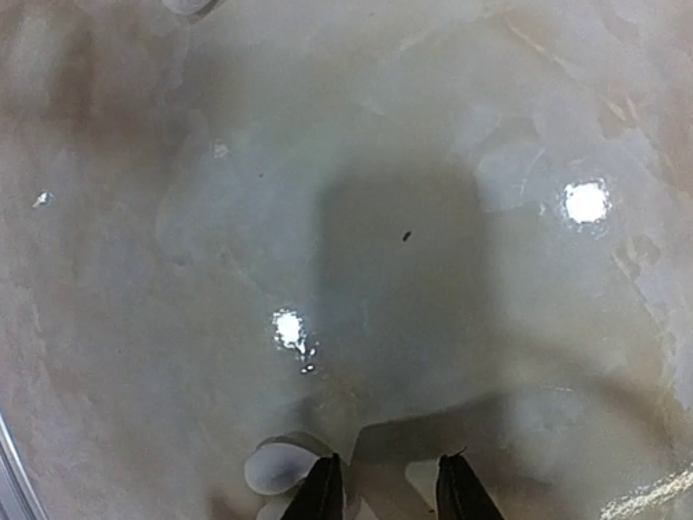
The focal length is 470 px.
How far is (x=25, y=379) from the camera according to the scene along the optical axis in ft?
0.47

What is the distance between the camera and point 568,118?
0.09m

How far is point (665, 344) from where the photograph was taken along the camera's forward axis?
8.1 centimetres

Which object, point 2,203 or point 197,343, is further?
point 2,203

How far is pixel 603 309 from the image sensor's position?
0.279ft

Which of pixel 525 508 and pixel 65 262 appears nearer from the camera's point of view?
pixel 525 508

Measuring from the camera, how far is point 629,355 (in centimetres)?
8.3

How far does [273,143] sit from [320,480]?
7.2 cm

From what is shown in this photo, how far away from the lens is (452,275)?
0.309 ft

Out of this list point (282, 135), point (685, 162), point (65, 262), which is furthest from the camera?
point (65, 262)

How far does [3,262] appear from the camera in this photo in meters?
0.14

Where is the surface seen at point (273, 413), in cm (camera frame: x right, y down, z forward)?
(-1.8, 3.7, 10.9)

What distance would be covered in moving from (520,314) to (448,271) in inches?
0.68

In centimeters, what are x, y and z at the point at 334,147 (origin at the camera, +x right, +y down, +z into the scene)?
(-0.3, -2.4, 10.1)

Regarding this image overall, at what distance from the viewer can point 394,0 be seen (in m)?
0.09

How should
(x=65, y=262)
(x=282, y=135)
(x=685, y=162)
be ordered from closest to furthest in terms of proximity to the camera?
(x=685, y=162) → (x=282, y=135) → (x=65, y=262)

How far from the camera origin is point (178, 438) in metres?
0.12

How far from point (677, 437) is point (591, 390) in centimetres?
2.5

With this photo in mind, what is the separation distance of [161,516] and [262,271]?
8.8cm

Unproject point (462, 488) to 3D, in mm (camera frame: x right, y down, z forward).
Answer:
(20, 42, 77)

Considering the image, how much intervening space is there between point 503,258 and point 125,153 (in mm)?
101

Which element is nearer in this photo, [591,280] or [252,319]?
[591,280]

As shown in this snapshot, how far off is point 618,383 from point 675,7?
8.3cm
